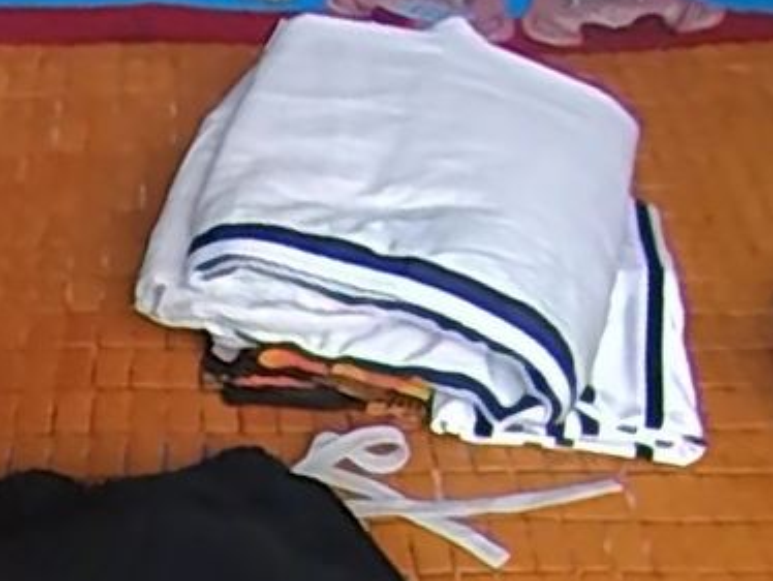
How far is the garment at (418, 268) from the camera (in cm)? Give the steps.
Opposite edges: (133, 289), (682, 289)
Physical span ~ 32.2 cm
Span in pixels = 682 - 133 = 549 px
Focal length ~ 1360 px
Depth = focal length * physical span / span in pixels = 1360 * 32.2 / 549 = 79.8 cm
